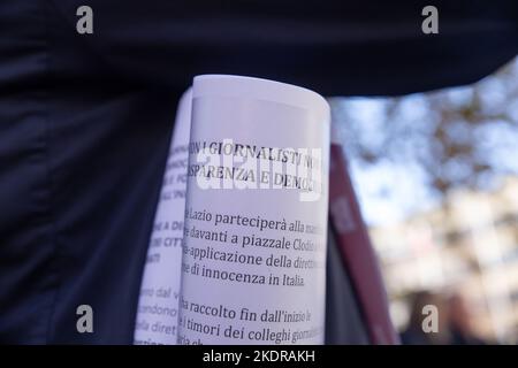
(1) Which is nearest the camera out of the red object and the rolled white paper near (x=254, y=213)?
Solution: rolled white paper
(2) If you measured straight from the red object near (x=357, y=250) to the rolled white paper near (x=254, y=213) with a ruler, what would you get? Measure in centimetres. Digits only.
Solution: 9.3
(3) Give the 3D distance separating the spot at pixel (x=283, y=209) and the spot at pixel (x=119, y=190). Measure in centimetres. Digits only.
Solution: 8.6
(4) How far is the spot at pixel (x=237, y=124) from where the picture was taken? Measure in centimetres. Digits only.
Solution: 26.2
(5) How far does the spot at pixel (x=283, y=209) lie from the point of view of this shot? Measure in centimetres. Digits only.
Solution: 26.5
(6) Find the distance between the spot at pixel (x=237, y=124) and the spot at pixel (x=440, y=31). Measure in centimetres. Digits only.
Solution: 10.2
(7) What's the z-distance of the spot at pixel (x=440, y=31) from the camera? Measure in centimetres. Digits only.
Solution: 31.8
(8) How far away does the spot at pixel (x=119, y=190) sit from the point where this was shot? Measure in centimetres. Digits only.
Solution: 32.4
